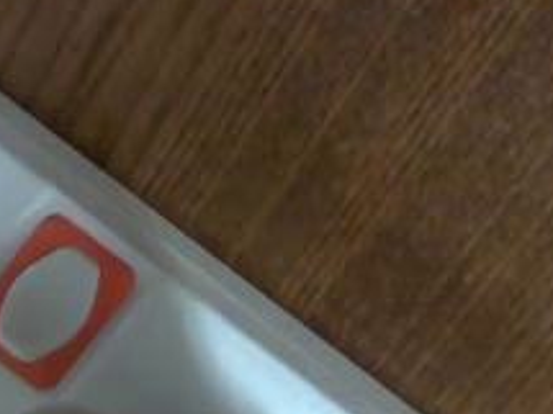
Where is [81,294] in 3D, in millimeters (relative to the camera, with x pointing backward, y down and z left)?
(-121, 13, 27)

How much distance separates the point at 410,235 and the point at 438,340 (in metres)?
0.018

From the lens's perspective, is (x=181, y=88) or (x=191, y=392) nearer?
(x=191, y=392)

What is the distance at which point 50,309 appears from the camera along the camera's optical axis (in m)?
0.122

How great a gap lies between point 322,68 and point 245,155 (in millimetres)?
19

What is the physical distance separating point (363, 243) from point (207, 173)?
0.028 m

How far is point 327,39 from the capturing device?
13.2 centimetres

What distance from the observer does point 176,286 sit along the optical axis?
12.0 centimetres

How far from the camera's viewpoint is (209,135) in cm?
13.9

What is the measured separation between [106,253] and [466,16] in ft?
0.207

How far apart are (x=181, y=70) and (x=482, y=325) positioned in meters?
0.063

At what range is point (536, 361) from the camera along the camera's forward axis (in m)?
0.130

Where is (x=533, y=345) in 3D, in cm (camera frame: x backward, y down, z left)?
(-12.9, 2.2, -4.1)

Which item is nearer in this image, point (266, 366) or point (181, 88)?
point (266, 366)

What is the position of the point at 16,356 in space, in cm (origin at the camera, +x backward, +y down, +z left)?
(-12.3, 2.2, 3.7)

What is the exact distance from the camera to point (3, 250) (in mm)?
123

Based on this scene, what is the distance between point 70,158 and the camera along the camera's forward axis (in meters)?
0.135

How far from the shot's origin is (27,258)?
0.401 ft

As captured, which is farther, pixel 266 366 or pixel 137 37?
pixel 137 37

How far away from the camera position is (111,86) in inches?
5.61
